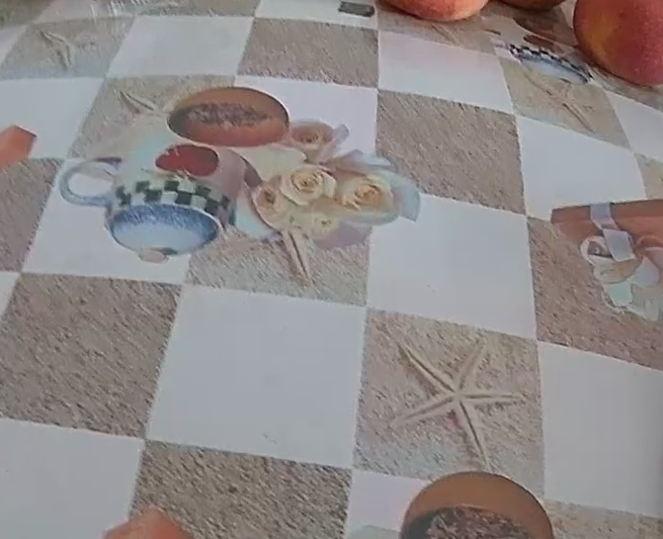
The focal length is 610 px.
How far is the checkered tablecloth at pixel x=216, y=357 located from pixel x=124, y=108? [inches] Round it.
5
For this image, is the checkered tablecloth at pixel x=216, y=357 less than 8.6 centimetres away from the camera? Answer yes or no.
No
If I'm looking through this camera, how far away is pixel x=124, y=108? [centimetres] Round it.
26
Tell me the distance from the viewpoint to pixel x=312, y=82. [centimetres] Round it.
28
